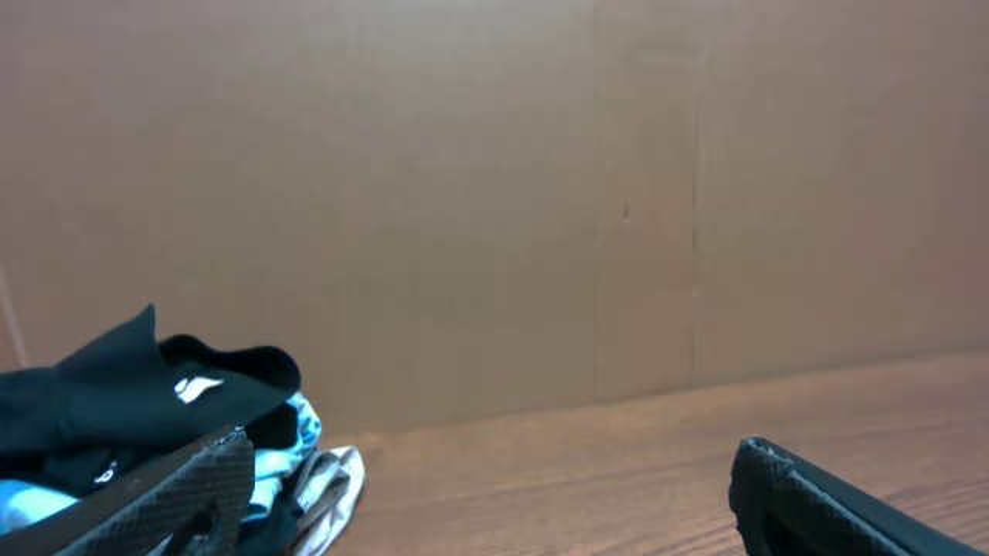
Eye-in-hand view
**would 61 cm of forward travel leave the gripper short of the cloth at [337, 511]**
No.

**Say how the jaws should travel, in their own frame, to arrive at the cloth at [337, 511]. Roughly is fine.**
15 cm left; 32 cm down; 25 cm forward.

